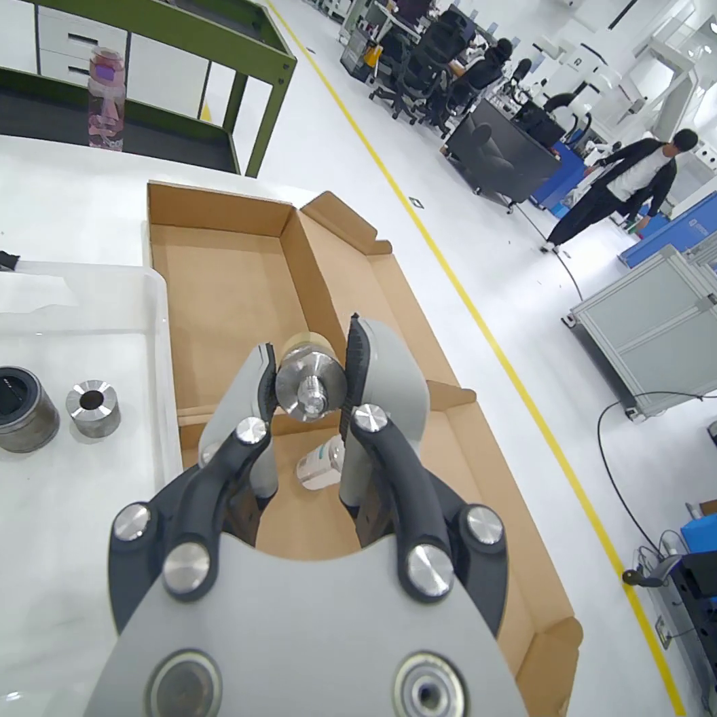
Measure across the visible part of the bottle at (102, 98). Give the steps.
Physical size ≈ 7.4 cm
Edge pixels: (89, 98), (125, 98)
Apparent size = 125 - 89 = 36 px
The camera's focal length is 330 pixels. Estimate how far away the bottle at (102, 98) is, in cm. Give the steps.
Distance = focal length · physical size / apparent size = 330 · 7.4 / 36 = 67.8 cm
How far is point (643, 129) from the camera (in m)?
4.559
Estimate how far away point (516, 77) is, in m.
2.930
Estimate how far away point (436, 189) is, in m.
2.812
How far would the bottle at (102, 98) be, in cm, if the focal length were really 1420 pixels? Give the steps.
Distance = focal length · physical size / apparent size = 1420 · 7.4 / 36 = 291.9 cm
